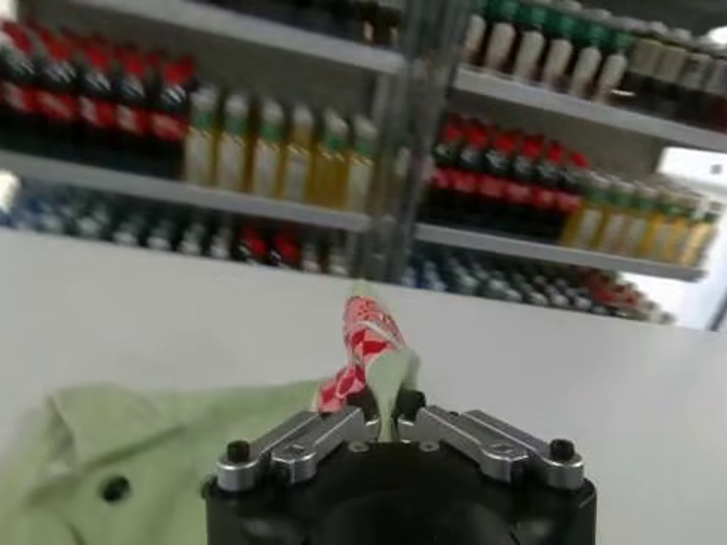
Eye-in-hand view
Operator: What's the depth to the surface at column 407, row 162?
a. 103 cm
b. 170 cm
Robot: a
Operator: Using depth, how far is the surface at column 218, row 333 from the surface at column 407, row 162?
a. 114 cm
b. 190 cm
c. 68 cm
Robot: c
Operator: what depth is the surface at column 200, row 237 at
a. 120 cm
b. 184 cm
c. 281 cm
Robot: a
